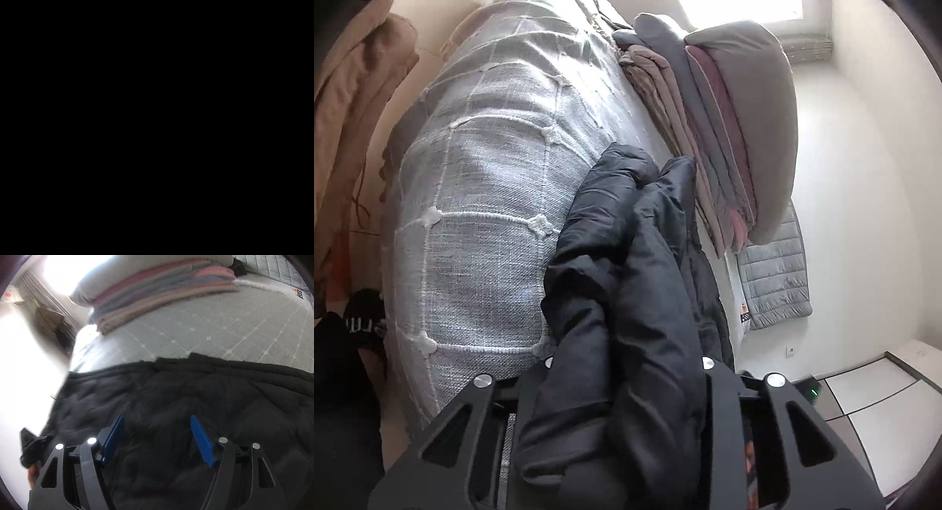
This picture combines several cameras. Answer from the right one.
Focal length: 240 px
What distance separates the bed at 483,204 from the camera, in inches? approximately 4.3 inches
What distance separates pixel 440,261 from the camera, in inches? approximately 3.9 inches
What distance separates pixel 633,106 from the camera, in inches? approximately 17.7 inches
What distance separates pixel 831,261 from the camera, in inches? approximately 62.5 inches
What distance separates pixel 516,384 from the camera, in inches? approximately 3.0 inches
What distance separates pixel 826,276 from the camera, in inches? approximately 63.2 inches
